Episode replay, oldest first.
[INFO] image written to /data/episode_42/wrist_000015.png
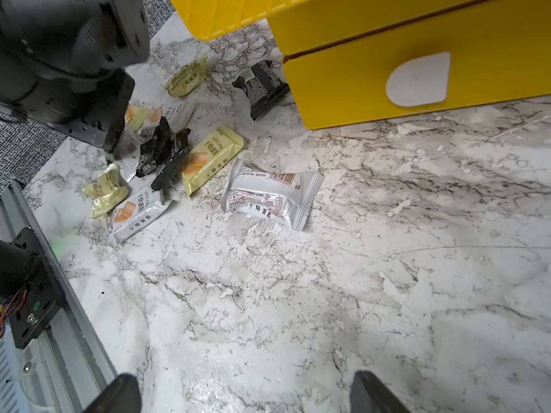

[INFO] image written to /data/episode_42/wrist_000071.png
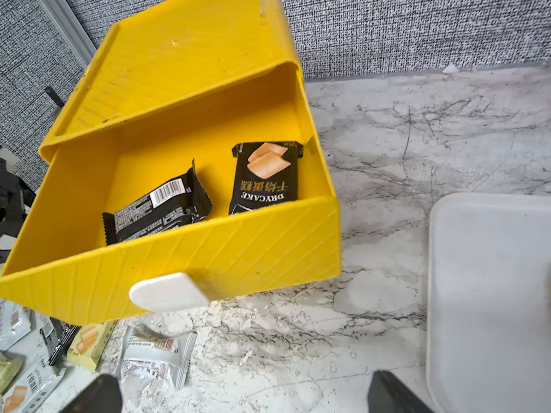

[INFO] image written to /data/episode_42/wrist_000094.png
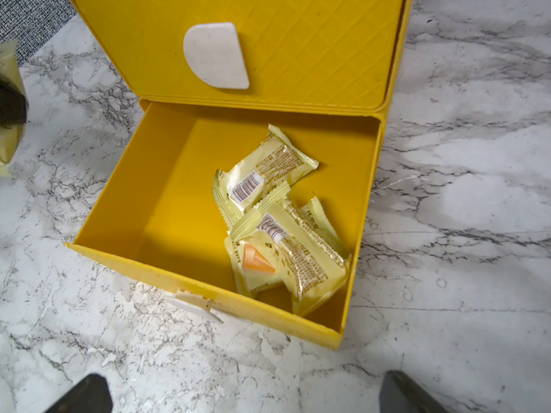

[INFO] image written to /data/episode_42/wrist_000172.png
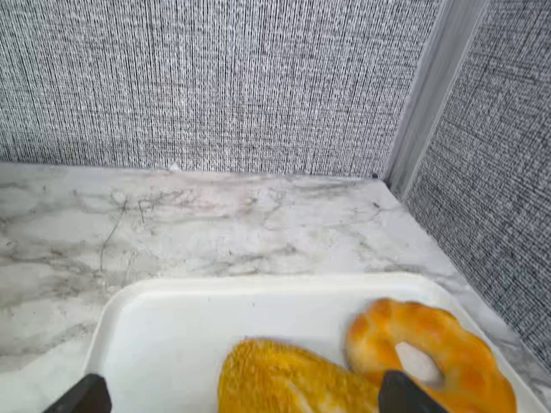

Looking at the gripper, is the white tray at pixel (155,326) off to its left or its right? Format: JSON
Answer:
{"result": "left"}
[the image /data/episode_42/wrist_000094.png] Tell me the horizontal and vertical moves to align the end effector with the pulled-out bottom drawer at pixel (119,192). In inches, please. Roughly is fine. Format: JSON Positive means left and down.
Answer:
{"left_in": 4, "down_in": 0}
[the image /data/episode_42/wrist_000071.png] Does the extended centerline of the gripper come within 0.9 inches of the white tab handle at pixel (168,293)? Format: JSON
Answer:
{"result": false}
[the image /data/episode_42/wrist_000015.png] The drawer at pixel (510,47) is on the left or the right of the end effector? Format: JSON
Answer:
{"result": "right"}
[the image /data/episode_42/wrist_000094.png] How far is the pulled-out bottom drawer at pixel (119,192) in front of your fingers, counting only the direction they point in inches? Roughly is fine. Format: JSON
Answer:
{"result_in": 6}
